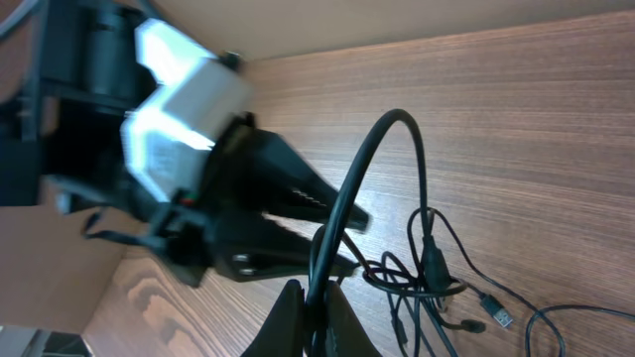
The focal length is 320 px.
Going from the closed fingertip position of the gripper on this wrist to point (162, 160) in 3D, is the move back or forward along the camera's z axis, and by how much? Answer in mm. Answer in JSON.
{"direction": "forward", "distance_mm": 44}

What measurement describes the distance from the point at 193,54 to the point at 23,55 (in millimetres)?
724

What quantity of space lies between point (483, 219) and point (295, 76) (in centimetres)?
49.3

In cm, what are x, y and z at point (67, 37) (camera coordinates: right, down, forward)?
(-13.6, -7.7, 17.5)

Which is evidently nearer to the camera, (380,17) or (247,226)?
(247,226)

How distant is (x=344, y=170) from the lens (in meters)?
0.51

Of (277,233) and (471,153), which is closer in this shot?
(277,233)

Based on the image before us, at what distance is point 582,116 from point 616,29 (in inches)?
4.63

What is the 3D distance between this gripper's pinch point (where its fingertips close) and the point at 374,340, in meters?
0.33

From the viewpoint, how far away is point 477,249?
356 mm

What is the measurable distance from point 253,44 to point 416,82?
445mm

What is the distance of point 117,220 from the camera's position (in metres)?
0.78

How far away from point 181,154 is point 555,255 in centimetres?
35.4

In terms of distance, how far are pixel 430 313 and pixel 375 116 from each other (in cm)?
30.4

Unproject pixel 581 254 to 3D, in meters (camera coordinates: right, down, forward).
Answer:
(0.254, 0.073, 0.302)

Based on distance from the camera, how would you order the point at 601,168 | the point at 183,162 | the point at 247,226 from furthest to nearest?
1. the point at 601,168
2. the point at 247,226
3. the point at 183,162

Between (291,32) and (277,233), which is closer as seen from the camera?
(277,233)

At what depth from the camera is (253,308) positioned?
1.642 ft

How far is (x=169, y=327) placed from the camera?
1.955ft

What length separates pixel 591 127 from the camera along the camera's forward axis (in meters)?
0.34

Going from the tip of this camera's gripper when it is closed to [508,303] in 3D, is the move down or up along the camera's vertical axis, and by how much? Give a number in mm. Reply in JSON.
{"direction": "down", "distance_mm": 91}

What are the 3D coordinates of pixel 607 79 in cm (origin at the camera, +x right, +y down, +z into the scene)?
(32.4, -10.8, 35.2)

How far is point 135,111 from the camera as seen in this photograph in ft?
0.63

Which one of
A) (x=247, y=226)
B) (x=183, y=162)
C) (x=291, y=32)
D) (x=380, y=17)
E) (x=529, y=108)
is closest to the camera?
(x=183, y=162)

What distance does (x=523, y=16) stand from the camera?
44.0 cm

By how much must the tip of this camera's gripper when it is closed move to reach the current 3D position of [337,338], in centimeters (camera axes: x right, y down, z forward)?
(0.5, -0.4, -3.4)

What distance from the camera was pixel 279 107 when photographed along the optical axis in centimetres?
69.0
